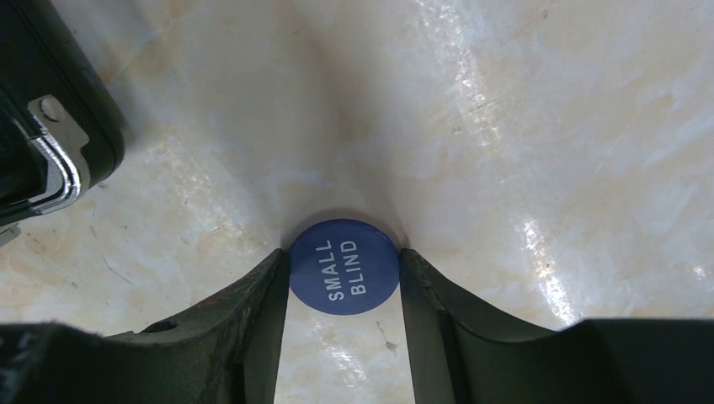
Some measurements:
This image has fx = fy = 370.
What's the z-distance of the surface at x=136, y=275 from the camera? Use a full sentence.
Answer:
The depth at the surface at x=136, y=275 is 15.5 cm.
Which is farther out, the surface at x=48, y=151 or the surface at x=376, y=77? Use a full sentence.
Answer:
Of the surface at x=48, y=151 and the surface at x=376, y=77, the more distant from the viewpoint is the surface at x=376, y=77.
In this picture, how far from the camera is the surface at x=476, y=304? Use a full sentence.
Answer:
The estimated depth of the surface at x=476, y=304 from the camera is 8.8 cm.
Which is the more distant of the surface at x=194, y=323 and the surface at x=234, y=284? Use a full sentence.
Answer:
From the camera's viewpoint, the farther of the surface at x=194, y=323 and the surface at x=234, y=284 is the surface at x=234, y=284.
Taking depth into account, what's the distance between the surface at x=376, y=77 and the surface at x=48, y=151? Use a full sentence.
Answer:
Between the surface at x=376, y=77 and the surface at x=48, y=151, the distance is 9.4 cm.
